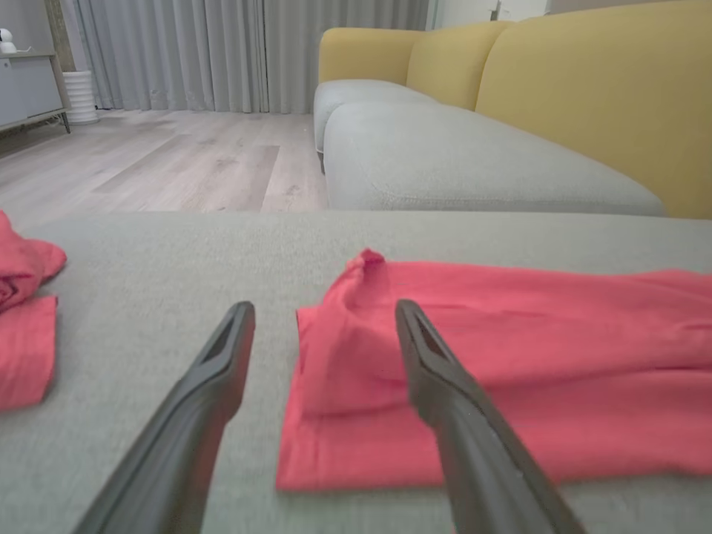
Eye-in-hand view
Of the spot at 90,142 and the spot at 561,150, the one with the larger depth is the spot at 90,142.
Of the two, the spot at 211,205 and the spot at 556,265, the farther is the spot at 211,205.
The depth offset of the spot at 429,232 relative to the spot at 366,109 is -0.859 metres.
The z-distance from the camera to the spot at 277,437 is 0.160 metres.
